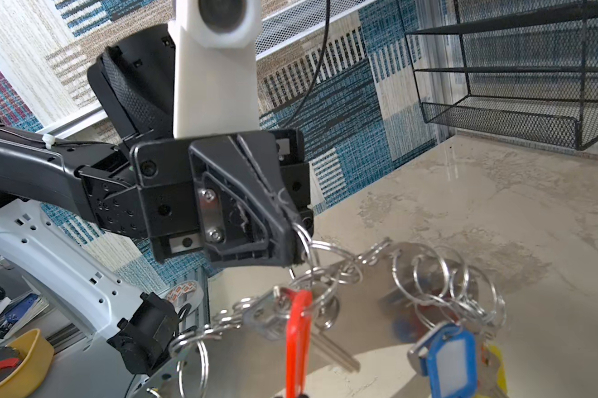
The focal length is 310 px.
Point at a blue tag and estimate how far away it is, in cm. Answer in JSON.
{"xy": [452, 362], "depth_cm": 12.3}
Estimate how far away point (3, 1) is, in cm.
51.0
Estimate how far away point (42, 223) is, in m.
0.389
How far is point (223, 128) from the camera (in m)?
0.182
